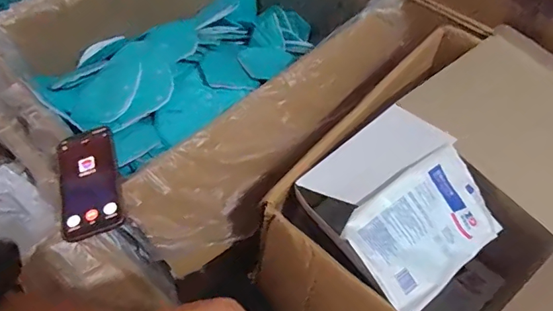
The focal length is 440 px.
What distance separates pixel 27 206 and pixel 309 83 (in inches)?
18.66

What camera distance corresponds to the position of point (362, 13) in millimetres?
732

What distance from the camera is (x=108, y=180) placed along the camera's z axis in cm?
54.9

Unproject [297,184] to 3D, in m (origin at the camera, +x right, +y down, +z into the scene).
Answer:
(0.027, 0.037, 0.560)

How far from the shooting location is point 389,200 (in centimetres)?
51.4

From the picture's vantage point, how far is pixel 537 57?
649mm

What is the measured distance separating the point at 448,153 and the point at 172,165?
1.155 feet

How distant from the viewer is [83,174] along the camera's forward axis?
0.56m

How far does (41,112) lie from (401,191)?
506 millimetres

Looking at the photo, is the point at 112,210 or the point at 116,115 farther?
the point at 116,115

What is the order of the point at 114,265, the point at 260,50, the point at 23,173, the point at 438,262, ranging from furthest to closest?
the point at 260,50, the point at 23,173, the point at 114,265, the point at 438,262

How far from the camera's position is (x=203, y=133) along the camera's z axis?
61.1 centimetres

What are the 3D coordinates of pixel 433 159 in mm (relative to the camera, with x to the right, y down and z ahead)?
(191, 6, 547)

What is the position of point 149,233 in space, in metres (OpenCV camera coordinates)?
(-0.172, 0.107, 0.591)

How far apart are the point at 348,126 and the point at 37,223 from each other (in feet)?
1.62

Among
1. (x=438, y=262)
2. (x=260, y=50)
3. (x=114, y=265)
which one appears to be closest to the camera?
(x=438, y=262)

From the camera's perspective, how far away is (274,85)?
0.66 metres

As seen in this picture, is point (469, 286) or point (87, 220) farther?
point (469, 286)

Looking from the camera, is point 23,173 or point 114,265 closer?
point 114,265

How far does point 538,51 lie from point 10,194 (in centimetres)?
80.3

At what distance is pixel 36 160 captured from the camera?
598 mm

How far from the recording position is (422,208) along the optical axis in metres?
0.53

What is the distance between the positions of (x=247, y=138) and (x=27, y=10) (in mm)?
467
